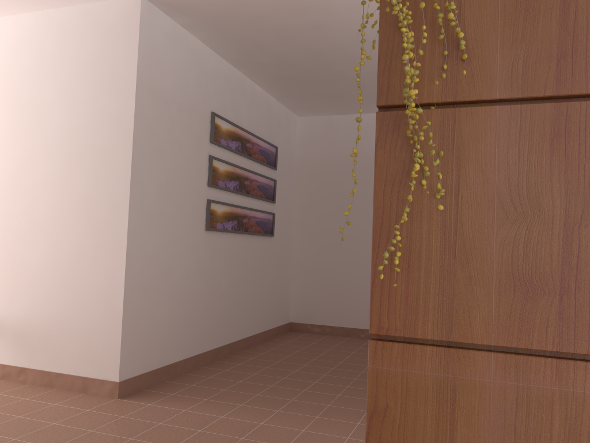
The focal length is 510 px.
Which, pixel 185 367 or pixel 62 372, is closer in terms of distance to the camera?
pixel 62 372

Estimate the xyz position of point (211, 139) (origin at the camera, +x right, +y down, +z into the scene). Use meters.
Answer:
(-0.66, -0.65, 4.07)

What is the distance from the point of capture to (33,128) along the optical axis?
3.45m

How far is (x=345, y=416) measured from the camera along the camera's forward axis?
9.59 ft

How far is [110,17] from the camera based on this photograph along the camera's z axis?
10.8 feet

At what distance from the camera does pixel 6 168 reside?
3.51 m

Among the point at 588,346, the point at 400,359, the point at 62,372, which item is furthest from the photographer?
the point at 62,372

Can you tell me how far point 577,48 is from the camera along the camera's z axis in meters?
0.80

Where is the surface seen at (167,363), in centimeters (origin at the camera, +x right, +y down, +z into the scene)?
(-89, 100, 358)

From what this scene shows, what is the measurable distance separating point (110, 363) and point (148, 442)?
2.73 feet

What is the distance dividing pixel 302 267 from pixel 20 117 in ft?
11.0

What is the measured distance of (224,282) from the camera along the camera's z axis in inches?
171

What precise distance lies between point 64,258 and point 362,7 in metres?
2.49

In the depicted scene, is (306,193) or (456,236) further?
(306,193)

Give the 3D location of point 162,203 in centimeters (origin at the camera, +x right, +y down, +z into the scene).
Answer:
(-90, -12, 348)

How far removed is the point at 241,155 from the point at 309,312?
85.0 inches

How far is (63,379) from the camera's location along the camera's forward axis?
322cm

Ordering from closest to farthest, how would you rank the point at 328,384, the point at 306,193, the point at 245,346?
the point at 328,384, the point at 245,346, the point at 306,193

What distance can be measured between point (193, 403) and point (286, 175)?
312cm

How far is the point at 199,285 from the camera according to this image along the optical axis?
396cm

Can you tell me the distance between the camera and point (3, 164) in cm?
352

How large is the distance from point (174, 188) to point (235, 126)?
1.09m

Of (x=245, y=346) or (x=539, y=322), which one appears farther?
(x=245, y=346)
